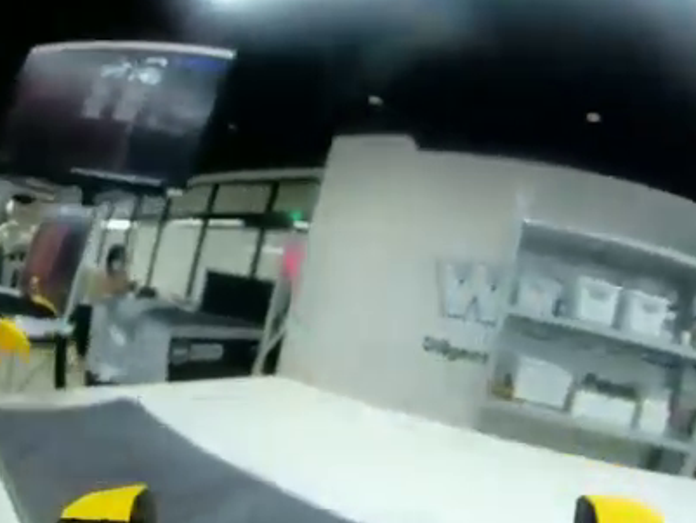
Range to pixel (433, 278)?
110.9 in
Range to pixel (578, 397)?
74.5 in
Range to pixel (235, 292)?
151.2 in
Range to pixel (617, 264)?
84.5 in
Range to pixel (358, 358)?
113.1 in
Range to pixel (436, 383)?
103.0 in
